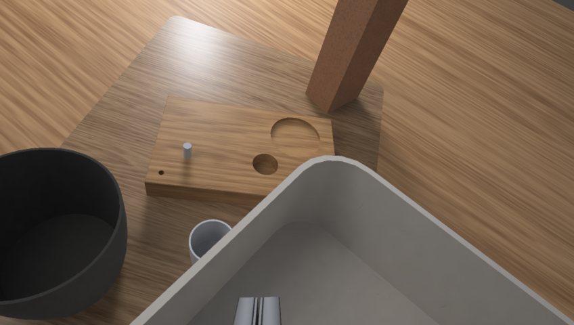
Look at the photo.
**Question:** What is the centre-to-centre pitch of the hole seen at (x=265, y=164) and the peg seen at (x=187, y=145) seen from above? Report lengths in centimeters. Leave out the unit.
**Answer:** 6

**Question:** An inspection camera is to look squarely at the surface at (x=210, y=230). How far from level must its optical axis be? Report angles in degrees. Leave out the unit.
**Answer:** 3

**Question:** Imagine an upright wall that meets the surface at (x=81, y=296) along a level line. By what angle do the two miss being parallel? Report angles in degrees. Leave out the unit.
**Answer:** 5

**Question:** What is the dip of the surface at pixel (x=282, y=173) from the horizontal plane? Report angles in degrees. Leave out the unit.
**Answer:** 0

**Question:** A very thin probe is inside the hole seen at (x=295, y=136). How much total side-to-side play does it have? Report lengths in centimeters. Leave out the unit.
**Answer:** 5

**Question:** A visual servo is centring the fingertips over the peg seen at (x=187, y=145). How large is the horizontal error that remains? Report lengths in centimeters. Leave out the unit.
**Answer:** 14

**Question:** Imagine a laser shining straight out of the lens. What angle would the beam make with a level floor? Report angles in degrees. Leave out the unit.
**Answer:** 52

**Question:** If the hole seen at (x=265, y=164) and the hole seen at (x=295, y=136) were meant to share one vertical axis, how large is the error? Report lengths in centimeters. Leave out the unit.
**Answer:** 4

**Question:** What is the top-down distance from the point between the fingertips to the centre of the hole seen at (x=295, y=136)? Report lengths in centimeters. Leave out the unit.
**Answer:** 18

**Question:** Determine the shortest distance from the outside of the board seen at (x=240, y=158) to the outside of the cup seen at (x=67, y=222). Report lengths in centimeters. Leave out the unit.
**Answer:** 3

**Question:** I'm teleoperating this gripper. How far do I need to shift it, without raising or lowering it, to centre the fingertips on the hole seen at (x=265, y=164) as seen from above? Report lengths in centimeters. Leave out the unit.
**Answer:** 14

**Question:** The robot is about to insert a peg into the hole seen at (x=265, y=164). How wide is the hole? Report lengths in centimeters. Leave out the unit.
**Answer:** 2

